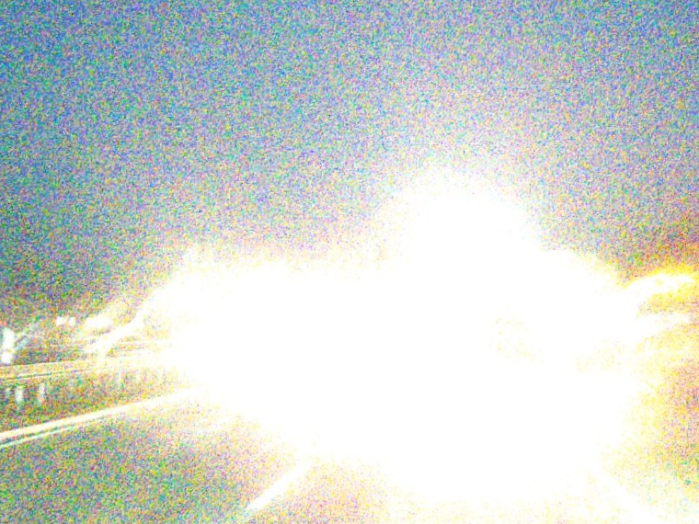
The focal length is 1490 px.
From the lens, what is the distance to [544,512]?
11.7 m

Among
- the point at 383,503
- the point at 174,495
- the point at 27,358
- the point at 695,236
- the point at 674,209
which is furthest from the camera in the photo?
the point at 674,209

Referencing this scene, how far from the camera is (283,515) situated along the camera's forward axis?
12406 mm

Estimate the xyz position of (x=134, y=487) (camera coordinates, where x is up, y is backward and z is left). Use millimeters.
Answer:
(-2004, -13970, 1992)

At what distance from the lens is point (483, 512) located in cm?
1176

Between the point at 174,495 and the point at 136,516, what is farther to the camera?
the point at 174,495

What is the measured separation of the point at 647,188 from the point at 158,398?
5189 centimetres

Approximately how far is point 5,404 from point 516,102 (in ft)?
191

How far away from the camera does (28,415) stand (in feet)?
74.0

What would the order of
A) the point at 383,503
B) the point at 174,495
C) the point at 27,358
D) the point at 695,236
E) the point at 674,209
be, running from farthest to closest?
the point at 674,209
the point at 695,236
the point at 27,358
the point at 174,495
the point at 383,503

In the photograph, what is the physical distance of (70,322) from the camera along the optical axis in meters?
22.5

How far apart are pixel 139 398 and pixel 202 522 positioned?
16.3 m

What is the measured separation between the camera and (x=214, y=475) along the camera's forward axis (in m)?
15.5

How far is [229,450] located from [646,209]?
61.3 m

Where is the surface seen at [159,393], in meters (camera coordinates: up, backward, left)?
(-2.49, -29.88, 3.76)

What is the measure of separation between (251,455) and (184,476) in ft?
8.02

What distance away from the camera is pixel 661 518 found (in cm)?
1212

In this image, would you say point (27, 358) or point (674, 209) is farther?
point (674, 209)

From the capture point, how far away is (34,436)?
20.3m

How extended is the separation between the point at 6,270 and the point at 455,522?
12624mm

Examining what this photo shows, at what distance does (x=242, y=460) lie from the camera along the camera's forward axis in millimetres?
17107

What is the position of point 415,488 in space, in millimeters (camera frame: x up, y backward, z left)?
(-1715, -11744, -521)

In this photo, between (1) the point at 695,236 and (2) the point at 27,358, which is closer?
(2) the point at 27,358
